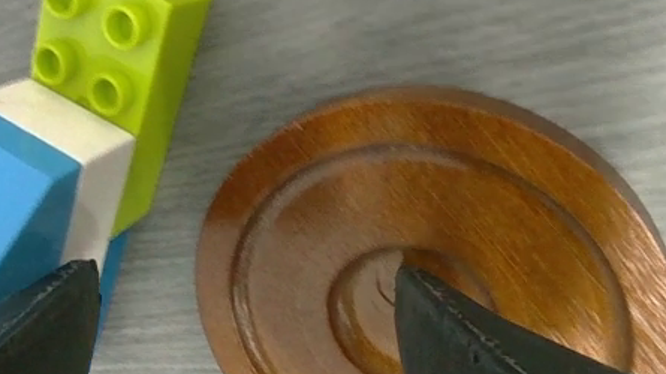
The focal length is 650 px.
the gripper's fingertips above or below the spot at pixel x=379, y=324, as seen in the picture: Above.
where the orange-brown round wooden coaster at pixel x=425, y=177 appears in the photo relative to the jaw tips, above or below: Above.
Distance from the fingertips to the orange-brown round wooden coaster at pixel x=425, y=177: 5 cm.
